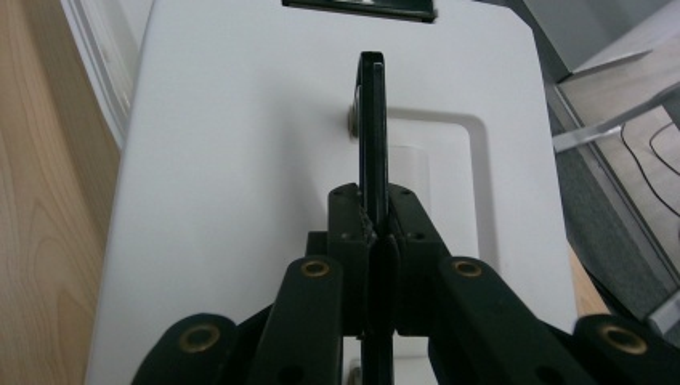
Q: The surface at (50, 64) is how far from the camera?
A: Estimated at 303 millimetres.
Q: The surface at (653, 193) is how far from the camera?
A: Estimated at 1572 millimetres.
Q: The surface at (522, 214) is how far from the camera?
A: Estimated at 182 millimetres.
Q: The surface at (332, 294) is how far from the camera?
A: Estimated at 64 millimetres.
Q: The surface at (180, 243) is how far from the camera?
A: Estimated at 129 millimetres.
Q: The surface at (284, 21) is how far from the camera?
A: Estimated at 176 millimetres.
